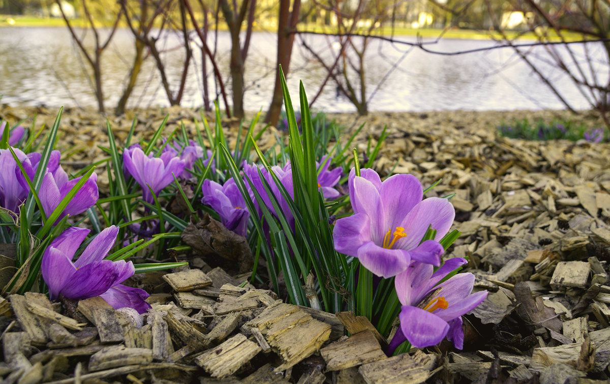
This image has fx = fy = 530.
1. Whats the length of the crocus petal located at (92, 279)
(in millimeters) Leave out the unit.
41
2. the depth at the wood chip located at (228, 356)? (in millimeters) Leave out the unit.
283
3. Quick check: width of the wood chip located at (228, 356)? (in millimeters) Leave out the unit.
17
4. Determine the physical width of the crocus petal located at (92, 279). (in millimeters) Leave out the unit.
18
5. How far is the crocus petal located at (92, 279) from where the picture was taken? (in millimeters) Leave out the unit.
290
